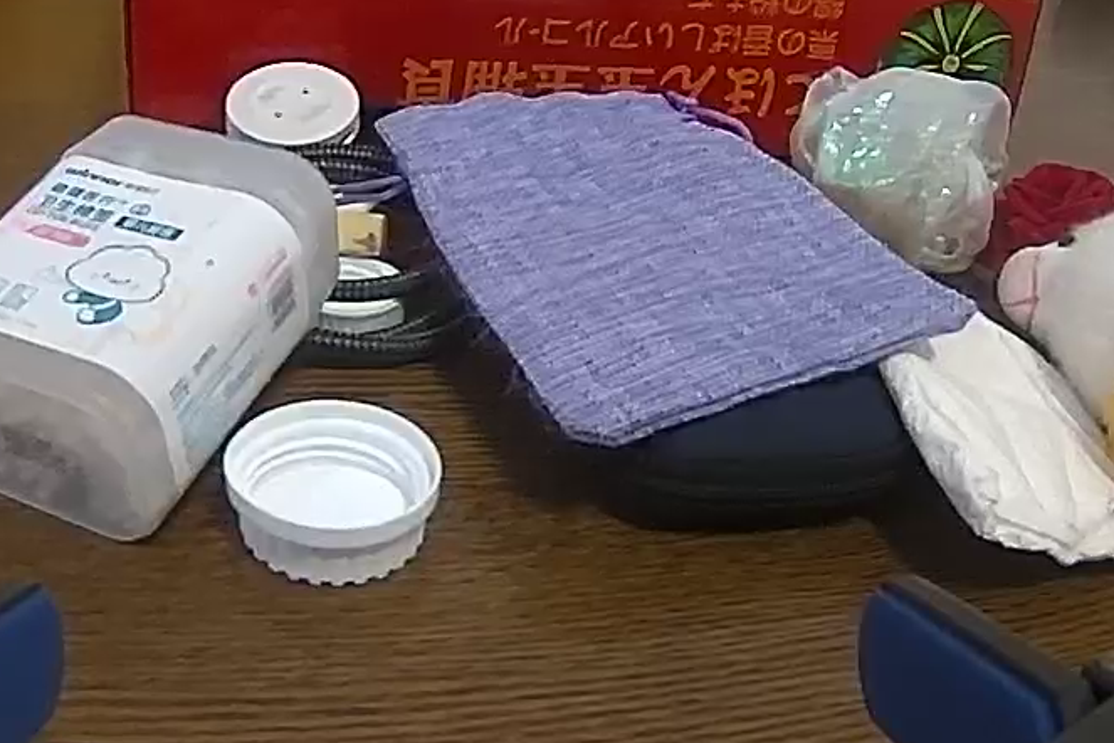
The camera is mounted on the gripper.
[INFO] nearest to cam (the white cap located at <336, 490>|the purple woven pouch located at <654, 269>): The white cap.
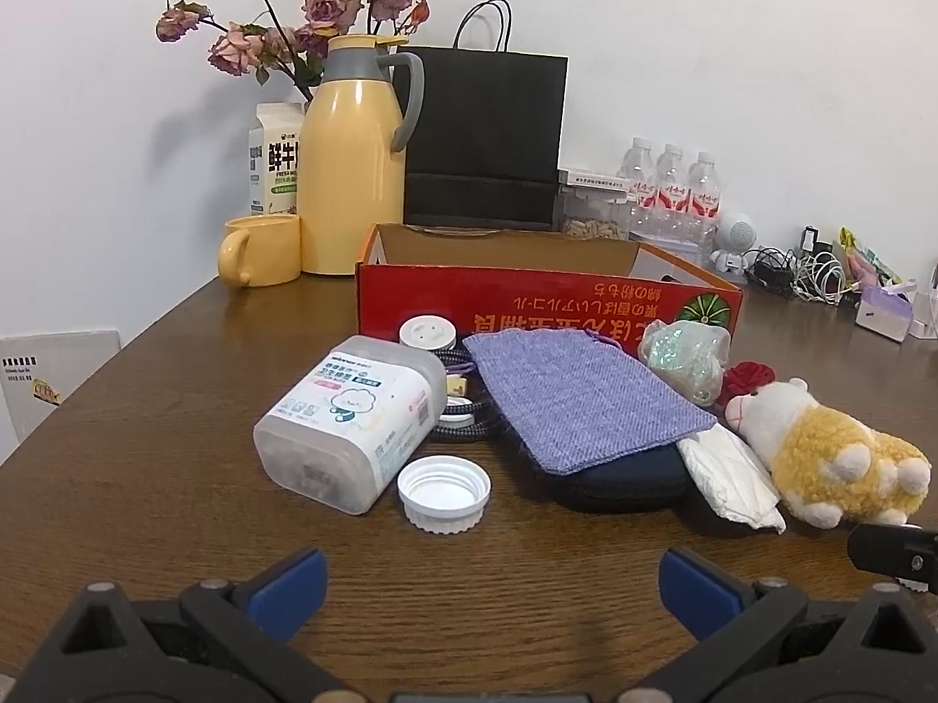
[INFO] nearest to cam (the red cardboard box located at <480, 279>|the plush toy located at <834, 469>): The plush toy.
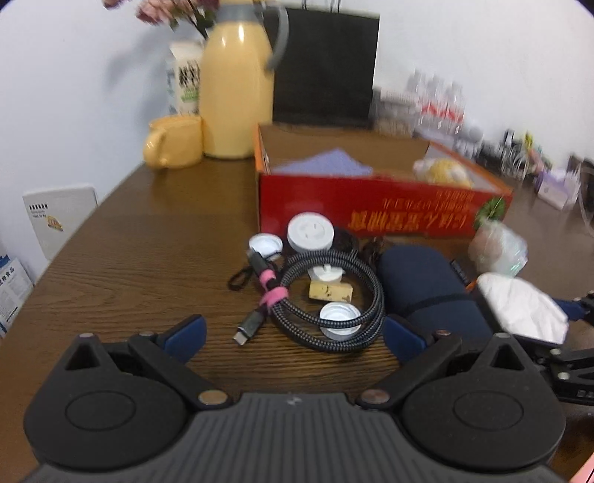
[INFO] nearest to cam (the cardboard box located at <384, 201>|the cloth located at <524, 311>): The cloth.
